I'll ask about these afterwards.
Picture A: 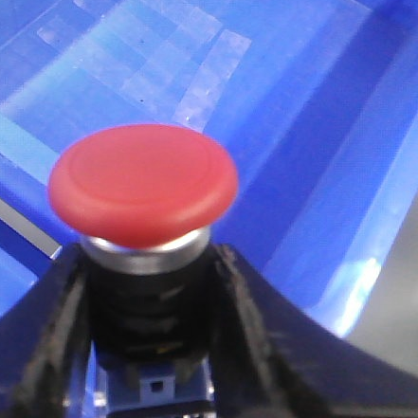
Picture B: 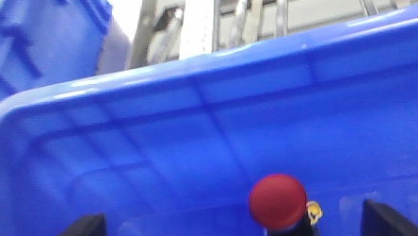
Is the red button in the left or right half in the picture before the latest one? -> Left.
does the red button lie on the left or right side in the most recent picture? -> Right.
